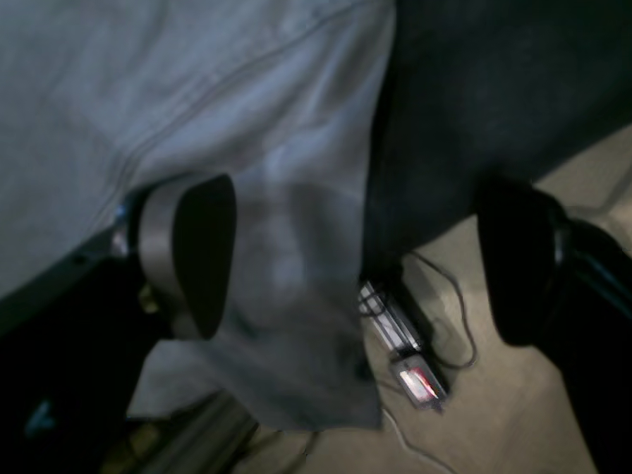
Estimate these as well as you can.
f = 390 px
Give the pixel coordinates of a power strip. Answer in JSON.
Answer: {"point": [411, 364]}
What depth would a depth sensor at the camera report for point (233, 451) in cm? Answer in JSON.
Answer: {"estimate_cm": 47.1}
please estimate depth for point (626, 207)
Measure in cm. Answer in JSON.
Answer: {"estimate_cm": 67.6}
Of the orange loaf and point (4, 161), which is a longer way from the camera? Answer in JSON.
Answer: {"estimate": null}
